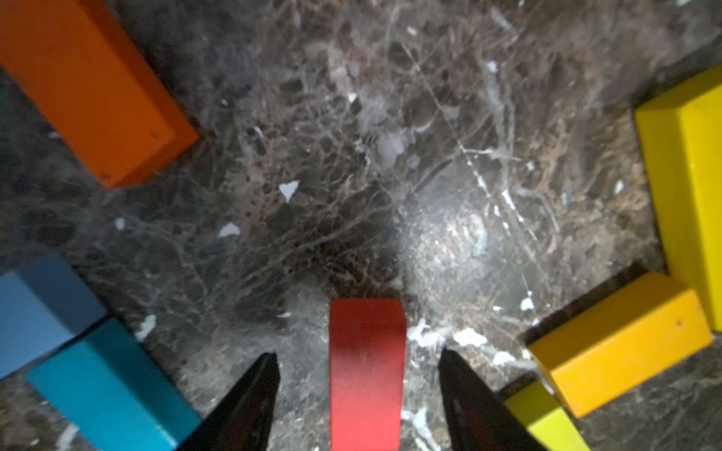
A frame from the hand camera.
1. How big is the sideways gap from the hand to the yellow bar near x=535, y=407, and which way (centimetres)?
Right: 8 cm.
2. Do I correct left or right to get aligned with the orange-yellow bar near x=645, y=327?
Right.
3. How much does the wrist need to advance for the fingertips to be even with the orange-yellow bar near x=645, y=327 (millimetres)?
6 mm.
